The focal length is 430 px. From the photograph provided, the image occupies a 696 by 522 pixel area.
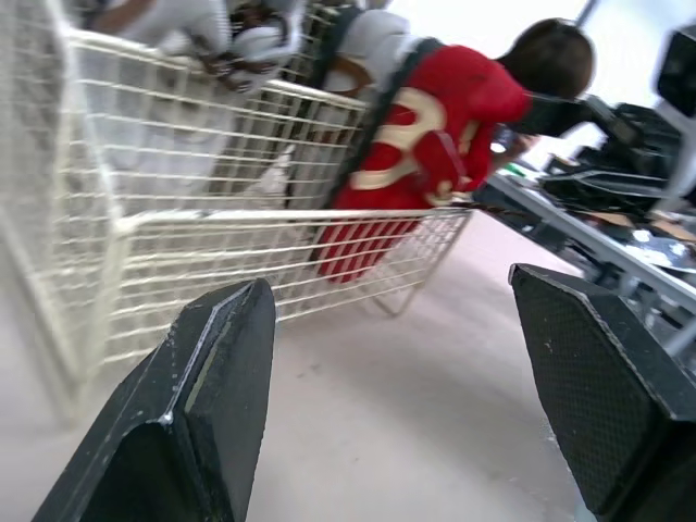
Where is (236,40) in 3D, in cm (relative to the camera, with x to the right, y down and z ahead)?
(-4.9, -9.2, 18.1)

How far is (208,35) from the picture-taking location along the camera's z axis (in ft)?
0.555

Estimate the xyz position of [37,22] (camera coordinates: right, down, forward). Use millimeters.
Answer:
(-127, -96, 172)

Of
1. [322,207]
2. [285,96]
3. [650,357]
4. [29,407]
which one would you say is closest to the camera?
[650,357]

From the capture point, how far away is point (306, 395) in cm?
22.9

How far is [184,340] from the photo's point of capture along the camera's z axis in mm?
66

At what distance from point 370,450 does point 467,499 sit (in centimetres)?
5.4

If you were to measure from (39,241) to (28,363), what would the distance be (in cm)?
6.7

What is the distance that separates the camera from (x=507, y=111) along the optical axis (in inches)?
9.21

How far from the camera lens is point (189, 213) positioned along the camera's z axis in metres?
0.151

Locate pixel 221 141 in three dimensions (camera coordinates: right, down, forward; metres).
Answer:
(-0.069, -0.062, 0.228)

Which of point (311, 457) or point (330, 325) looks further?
point (330, 325)

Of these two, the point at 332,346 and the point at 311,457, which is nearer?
the point at 311,457

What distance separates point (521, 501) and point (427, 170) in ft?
0.622

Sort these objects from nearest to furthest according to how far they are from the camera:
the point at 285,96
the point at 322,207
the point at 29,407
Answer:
the point at 29,407 → the point at 285,96 → the point at 322,207

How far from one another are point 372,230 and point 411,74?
94 mm

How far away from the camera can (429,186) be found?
25.8 cm

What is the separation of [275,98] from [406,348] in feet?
0.611

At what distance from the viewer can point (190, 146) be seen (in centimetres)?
21.6

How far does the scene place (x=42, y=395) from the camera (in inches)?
6.53

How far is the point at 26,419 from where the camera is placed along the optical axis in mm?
156

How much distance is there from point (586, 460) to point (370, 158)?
8.64 inches

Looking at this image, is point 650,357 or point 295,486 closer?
point 650,357
